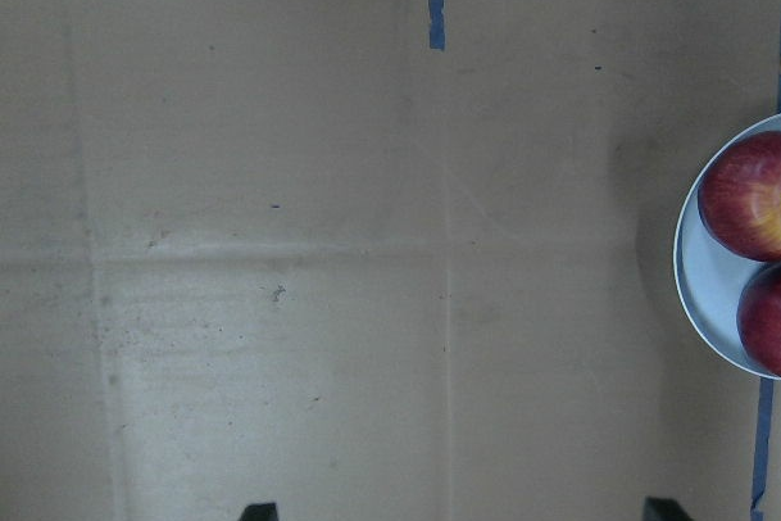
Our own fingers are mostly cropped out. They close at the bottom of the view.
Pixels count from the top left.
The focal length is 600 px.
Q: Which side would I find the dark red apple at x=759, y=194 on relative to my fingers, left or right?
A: With the gripper as reference, the dark red apple at x=759, y=194 sits to the right.
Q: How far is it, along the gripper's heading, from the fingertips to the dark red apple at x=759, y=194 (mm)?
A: The along-axis distance from the fingertips to the dark red apple at x=759, y=194 works out to 193 mm.
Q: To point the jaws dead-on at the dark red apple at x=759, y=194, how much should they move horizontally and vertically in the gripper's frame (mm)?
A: Aligning the claw with the dark red apple at x=759, y=194 in the end effector's frame takes 185 mm to the right and 100 mm up.
